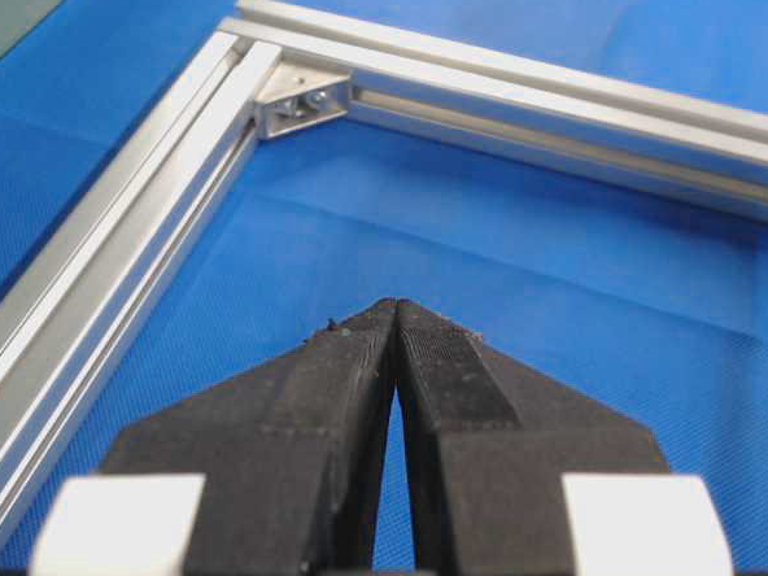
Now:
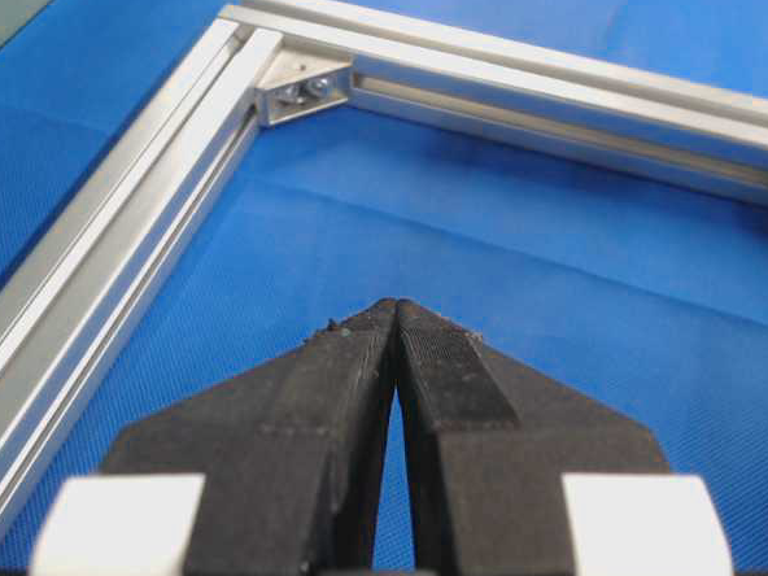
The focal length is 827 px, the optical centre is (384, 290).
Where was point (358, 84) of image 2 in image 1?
[357, 98]
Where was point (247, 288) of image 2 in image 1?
[246, 300]
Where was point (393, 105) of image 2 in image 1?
[393, 118]
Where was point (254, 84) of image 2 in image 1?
[253, 97]
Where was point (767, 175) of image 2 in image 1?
[764, 190]
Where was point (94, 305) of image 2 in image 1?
[94, 316]
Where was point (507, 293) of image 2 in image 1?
[506, 306]
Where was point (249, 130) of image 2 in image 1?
[248, 142]
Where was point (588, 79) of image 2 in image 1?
[586, 94]
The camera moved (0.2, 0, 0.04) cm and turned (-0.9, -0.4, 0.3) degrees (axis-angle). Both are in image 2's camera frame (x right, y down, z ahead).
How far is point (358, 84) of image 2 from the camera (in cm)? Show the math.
Match in image 1: (357, 98)
Lens distortion: small
Corrected for the turn = (357, 98) rotated by (0.9, 0.4, -0.3) degrees = (362, 84)
Shift in x = 362 − 358 = 4 px, too small to triangulate
Estimated depth ≈ 34.0 cm
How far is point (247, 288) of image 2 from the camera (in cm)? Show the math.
Match in image 1: (246, 300)
Lens distortion: small
Corrected for the turn = (246, 300) rotated by (0.9, 0.4, -0.3) degrees = (252, 288)
Shift in x = 252 − 247 = 5 px, too small to triangulate
Estimated depth ≈ 28.0 cm
